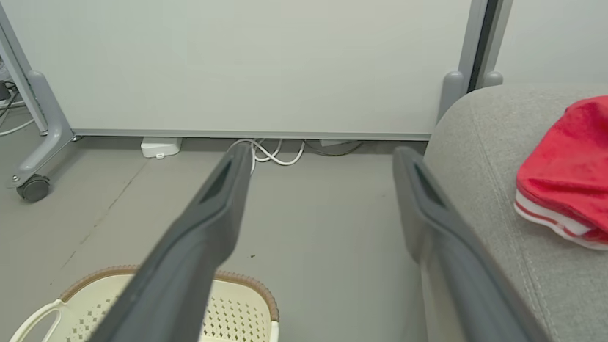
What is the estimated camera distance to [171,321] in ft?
0.215

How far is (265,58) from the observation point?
0.742 metres

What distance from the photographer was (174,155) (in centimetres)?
94.7

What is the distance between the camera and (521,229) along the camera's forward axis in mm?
284

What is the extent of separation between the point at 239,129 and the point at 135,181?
0.905 feet

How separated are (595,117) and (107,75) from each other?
0.893m

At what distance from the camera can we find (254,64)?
29.71 inches

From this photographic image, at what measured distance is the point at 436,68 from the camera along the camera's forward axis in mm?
714

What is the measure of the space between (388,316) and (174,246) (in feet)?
1.906

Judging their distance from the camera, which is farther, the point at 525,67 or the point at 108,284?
the point at 525,67

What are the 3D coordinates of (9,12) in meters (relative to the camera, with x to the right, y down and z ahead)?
(-0.625, -0.335, 0.739)

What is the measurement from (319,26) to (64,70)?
23.47 inches

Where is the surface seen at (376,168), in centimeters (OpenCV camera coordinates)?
(17.5, -0.7, 86.3)

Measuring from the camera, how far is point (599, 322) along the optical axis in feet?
0.706

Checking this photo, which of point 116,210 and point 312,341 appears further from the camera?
point 116,210

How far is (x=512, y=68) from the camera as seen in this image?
69.4 centimetres

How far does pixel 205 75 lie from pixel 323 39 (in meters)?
0.277

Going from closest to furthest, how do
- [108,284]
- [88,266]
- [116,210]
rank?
1. [108,284]
2. [88,266]
3. [116,210]

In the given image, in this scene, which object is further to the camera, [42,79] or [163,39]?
[42,79]

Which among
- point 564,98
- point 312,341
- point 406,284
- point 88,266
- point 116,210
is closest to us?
point 564,98

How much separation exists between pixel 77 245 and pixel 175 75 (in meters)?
0.399

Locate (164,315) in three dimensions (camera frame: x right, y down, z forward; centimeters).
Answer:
(-2.4, 2.5, 6.5)

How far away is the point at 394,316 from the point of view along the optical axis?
589 mm
